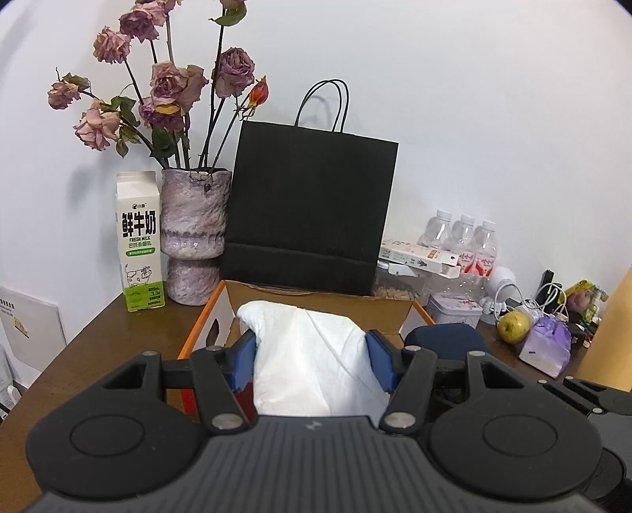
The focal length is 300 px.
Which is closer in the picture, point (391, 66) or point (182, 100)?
point (182, 100)

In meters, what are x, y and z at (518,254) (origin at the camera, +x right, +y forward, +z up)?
(0.525, 0.627, 0.024)

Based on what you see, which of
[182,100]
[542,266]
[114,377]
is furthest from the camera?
[542,266]

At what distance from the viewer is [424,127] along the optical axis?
52.7 centimetres

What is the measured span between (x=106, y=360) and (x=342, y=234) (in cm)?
40.9

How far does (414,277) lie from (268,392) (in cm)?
44.2

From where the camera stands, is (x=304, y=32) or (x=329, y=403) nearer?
(x=329, y=403)

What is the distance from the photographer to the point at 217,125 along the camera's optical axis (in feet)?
1.664

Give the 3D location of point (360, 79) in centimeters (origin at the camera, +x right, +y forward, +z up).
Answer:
(9.1, 49.2, 36.1)

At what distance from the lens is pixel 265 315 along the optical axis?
145 millimetres

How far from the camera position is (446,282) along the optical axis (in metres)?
0.581

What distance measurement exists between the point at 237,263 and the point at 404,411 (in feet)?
1.462

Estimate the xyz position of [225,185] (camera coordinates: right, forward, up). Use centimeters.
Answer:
(-14.7, 46.3, 12.9)

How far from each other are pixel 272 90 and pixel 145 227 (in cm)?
34.4

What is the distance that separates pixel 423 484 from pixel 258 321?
0.114 meters

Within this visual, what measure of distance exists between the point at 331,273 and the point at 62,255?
704 mm

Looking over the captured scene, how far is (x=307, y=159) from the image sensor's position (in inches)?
17.32

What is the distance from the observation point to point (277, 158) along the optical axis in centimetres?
43.8

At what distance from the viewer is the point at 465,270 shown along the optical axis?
1.885 feet

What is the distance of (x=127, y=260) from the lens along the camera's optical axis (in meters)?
0.413

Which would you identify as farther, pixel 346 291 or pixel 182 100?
pixel 346 291

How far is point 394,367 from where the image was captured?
0.332 feet

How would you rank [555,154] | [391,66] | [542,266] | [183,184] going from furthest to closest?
[542,266], [555,154], [391,66], [183,184]
